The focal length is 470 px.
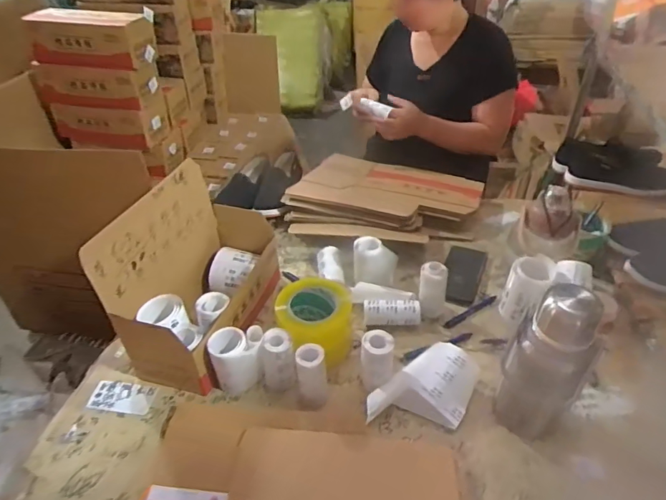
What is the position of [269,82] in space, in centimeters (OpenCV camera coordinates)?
(-25.4, -67.2, 186.2)

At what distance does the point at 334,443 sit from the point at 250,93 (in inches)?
62.29

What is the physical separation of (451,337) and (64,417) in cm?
65.5

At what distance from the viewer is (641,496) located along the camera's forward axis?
23.60 inches

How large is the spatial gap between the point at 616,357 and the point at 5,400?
3.901ft

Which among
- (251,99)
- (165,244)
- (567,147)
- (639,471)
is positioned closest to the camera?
(639,471)

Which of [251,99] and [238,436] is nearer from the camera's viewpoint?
[238,436]

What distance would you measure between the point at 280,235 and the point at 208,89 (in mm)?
925

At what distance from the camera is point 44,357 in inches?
51.15

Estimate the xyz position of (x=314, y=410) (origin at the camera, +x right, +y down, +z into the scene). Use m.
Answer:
(-0.029, 0.246, 0.712)

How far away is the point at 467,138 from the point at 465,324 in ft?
2.167

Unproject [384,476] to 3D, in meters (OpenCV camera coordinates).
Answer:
(0.072, 0.313, 0.643)

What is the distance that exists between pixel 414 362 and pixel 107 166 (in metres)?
0.848

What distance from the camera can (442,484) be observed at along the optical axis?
63.8cm

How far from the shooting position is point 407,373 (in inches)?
28.89

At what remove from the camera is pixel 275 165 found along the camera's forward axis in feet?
4.140

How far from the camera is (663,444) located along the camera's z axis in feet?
2.127

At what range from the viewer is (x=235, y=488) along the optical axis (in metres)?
0.613

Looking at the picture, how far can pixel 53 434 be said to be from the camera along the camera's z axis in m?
0.708

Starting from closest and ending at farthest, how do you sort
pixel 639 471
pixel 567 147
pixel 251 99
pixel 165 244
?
pixel 639 471
pixel 165 244
pixel 567 147
pixel 251 99

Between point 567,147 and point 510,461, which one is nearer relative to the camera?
point 510,461

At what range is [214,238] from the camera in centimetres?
93.3

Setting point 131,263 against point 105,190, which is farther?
point 105,190
